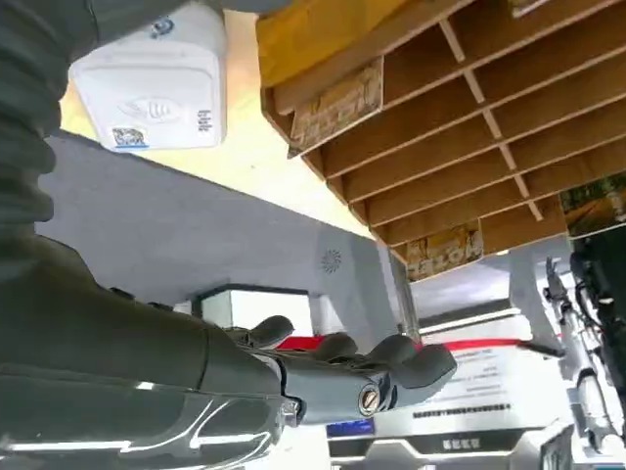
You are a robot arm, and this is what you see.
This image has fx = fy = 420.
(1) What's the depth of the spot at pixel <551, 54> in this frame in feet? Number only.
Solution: 0.6
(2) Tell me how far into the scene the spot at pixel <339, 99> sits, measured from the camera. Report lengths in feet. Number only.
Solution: 0.7
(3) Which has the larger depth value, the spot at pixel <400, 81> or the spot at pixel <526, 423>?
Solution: spot at pixel <526, 423>
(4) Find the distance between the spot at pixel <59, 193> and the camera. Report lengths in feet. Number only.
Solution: 6.3
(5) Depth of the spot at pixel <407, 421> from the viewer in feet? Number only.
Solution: 25.4
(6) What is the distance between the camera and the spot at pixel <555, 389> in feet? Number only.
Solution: 21.0
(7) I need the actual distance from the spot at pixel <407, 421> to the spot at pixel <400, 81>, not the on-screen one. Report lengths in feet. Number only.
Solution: 27.9
